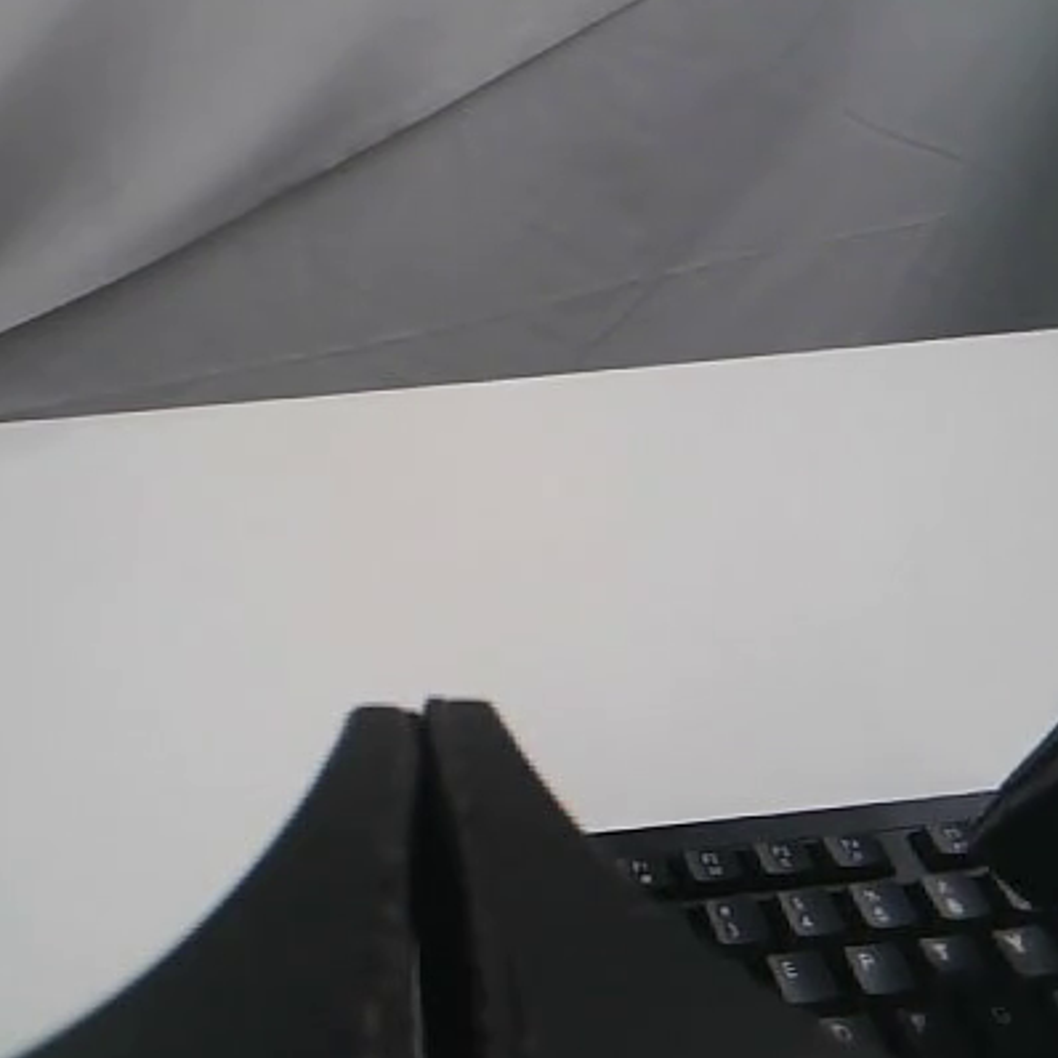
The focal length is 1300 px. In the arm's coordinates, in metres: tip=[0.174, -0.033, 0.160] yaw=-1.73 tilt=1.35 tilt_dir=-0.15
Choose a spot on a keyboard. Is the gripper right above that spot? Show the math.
Keyboard: pixel (891, 947)
Going straight down, the gripper lands: below the picture
Gap right in the picture ≈ 0.113 m
Gap up in the picture ≈ 0.130 m
Picture right, in the arm's axes = (cos(yaw), sin(yaw)) = (cos(-1.73), sin(-1.73)) = (-0.159, -0.987)
Picture up, in the arm's axes = (-sin(yaw), cos(yaw)) = (0.987, -0.159)
Move = gap right × picture right + gap up × picture up = 0.113 × (-0.159, -0.987) + 0.130 × (0.987, -0.159) = (0.110, -0.132) m
New position = tip + move = (0.174, -0.033) + (0.110, -0.132) = (0.284, -0.165) m
Length of the move = √(0.110² + (-0.132)²) = 0.172 m
Lined up (within 0.02 m)? 0.172 ≥ 0.02, so no
